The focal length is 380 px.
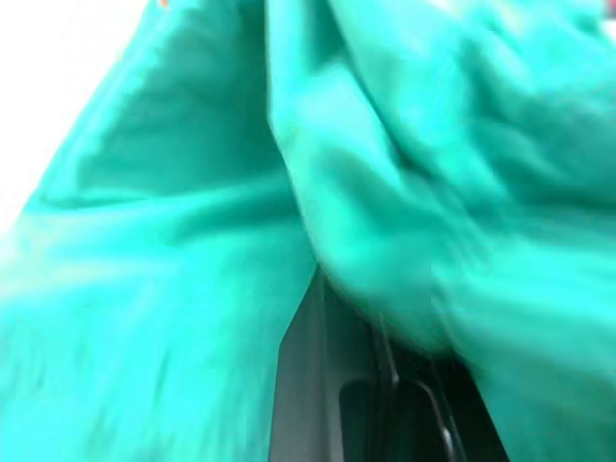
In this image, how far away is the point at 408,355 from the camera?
0.064 m

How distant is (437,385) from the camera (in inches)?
2.33

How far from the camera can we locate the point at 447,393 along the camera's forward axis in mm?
59

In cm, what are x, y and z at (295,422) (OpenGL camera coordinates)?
(-0.2, -2.7, -5.5)

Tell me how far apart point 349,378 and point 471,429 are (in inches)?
0.75

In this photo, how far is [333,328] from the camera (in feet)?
0.208

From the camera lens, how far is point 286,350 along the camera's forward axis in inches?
2.47

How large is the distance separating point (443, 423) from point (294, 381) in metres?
0.023

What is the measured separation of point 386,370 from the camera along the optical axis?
0.061 metres

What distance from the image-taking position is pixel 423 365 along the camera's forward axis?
0.062 metres

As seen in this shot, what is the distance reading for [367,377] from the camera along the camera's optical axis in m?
0.060

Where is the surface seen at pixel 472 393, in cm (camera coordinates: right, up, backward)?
(2.6, -2.6, -6.0)

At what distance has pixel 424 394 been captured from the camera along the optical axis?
5.8 centimetres

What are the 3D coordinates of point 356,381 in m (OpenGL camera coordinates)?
(0.008, -0.023, -0.059)
